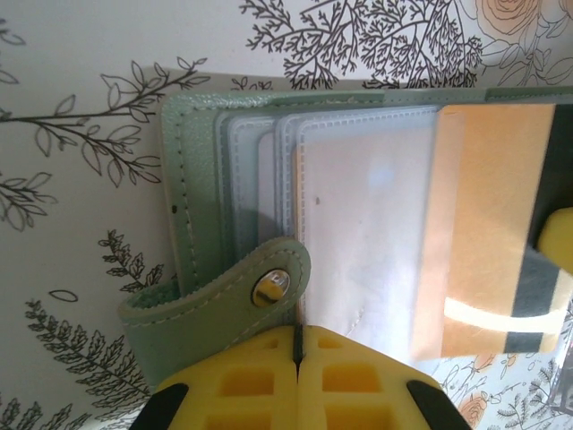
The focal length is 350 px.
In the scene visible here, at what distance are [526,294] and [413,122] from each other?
0.081 meters

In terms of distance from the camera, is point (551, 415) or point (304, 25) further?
point (551, 415)

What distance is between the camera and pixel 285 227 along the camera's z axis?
0.082m

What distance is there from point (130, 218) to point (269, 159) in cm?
3.2

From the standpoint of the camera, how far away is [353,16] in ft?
0.280

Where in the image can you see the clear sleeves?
(358,206)

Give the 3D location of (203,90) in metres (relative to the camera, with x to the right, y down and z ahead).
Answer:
(-0.018, -0.026, 0.073)

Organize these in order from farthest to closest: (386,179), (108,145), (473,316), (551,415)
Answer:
(551,415)
(473,316)
(386,179)
(108,145)

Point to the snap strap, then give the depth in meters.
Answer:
(269, 287), 0.077 meters

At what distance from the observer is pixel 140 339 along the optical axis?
6.9 cm

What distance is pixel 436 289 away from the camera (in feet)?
0.378

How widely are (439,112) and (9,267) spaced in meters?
0.104

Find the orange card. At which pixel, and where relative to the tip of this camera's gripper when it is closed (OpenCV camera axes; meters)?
(488, 224), offset (0.060, -0.032, 0.015)

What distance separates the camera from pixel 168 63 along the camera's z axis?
0.226 feet

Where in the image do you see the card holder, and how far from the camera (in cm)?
(192, 179), 7.1 cm

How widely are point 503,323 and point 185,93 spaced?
0.435ft

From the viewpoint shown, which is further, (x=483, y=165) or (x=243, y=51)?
(x=483, y=165)

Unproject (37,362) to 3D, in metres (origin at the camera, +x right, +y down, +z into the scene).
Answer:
(-0.053, 0.031, 0.073)

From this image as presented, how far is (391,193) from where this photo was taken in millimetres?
94

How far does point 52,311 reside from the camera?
7.1 cm

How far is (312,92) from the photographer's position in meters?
0.081
